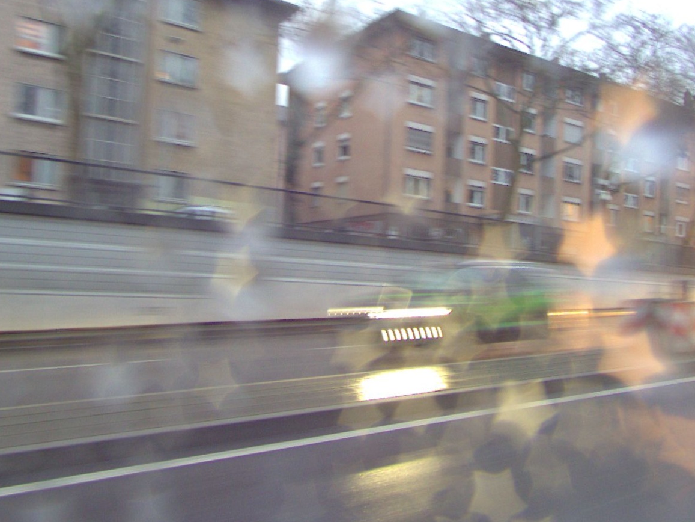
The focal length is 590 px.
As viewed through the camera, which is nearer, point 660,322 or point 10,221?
point 660,322

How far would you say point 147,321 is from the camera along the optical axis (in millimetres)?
13111

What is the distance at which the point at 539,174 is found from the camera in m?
43.7

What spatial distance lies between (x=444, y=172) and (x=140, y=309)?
29.4 metres

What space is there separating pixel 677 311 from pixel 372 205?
2763 centimetres

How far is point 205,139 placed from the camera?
93.7 feet

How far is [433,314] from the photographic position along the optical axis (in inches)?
388

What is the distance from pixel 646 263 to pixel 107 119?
23198 mm

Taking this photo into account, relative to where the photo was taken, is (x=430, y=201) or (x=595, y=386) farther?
(x=430, y=201)

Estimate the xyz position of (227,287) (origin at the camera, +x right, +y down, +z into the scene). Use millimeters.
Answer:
(-2991, 621, 14429)

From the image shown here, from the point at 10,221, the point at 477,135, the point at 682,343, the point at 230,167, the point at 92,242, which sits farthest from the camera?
the point at 477,135

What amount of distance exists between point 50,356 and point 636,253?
436 inches

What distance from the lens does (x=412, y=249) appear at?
18.1m

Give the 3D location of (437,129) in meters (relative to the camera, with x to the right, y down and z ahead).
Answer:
(5.48, -7.91, 37.80)

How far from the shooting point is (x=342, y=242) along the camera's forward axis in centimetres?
1661

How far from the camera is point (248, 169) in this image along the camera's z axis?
2995 cm

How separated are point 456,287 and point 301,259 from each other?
6670 millimetres

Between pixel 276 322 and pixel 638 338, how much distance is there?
8090 mm

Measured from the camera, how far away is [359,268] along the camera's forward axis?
668 inches

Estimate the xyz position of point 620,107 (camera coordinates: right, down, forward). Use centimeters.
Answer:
(422, -230, 980)

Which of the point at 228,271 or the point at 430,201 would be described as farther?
the point at 430,201

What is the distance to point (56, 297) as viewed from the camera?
472 inches

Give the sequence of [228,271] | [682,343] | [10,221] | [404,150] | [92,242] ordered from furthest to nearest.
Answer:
[404,150], [228,271], [92,242], [10,221], [682,343]
